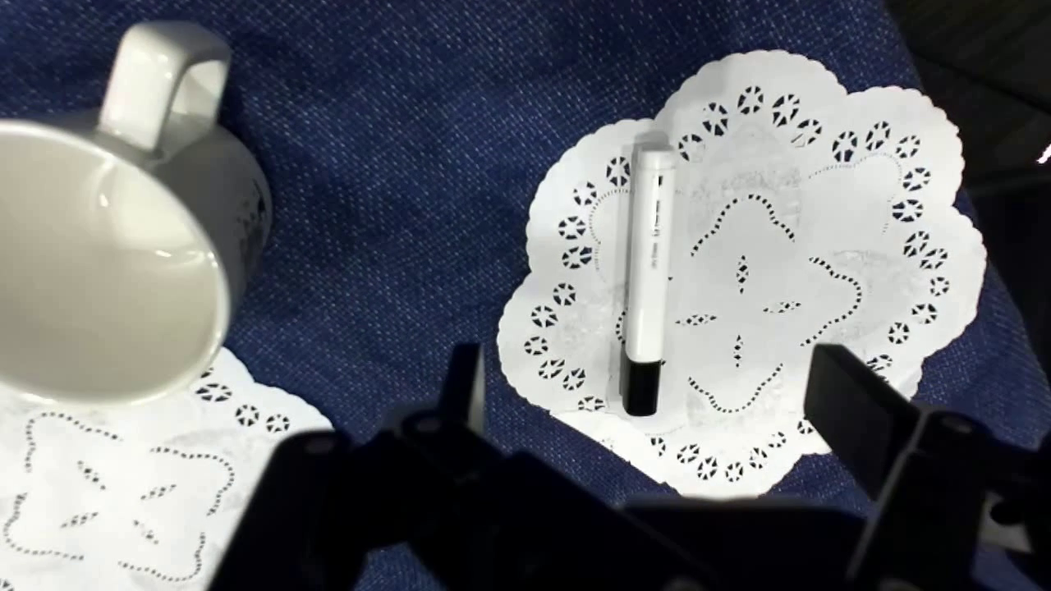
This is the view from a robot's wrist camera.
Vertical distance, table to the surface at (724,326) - 0 millimeters
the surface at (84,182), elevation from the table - 21 millimeters
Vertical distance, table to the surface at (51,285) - 53 millimeters
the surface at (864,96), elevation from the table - 0 millimeters
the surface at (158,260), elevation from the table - 18 millimeters
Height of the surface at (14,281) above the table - 63 millimeters
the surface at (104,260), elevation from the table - 26 millimeters
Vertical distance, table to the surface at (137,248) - 16 millimeters
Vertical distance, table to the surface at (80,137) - 89 millimeters
